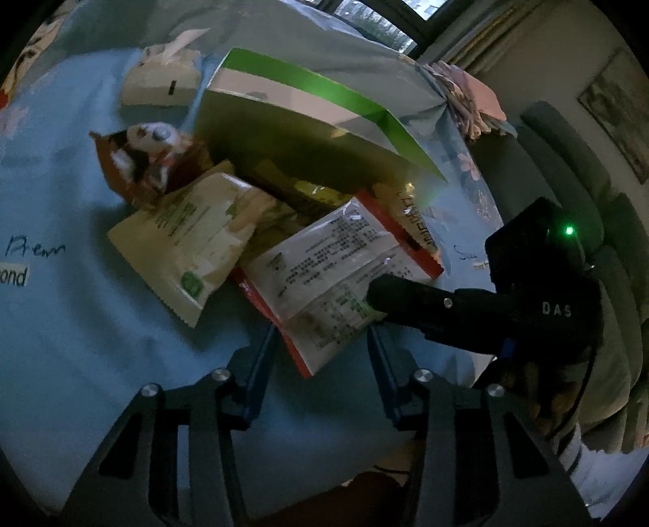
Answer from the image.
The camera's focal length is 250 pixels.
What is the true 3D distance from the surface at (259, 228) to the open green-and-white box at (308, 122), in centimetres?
8.9
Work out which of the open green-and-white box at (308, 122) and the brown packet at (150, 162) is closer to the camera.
brown packet
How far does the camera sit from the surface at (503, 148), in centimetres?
73.2
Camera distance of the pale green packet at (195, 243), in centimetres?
11.9
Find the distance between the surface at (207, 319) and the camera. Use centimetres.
12.1
